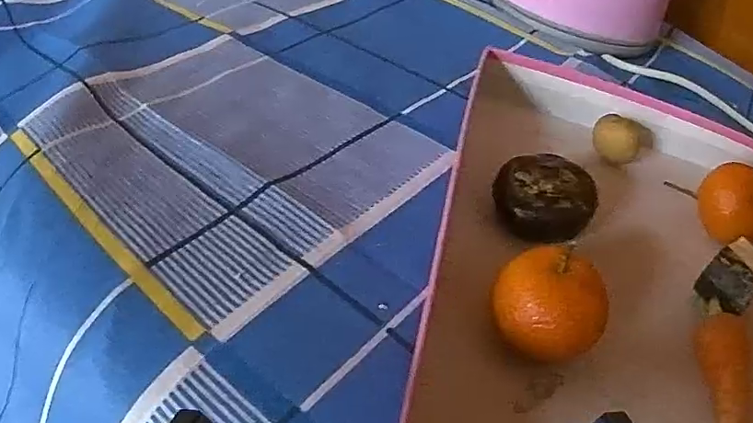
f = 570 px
1. What's the round orange fruit at pixel (x=550, y=300)'s width, in inches? Reply in plain English.
It's about 1.5 inches across.
2. Find the real distance, not the image one, between the tapered carrot at pixel (x=724, y=353) and the blue checked cloth at pixel (x=161, y=163). [inches] Reply in plain English.
About 9.6 inches apart.
3. Could you check which is nearer to the camera, the tapered carrot or the blue checked cloth? Reply in plain English.
Pretty sure it's the tapered carrot.
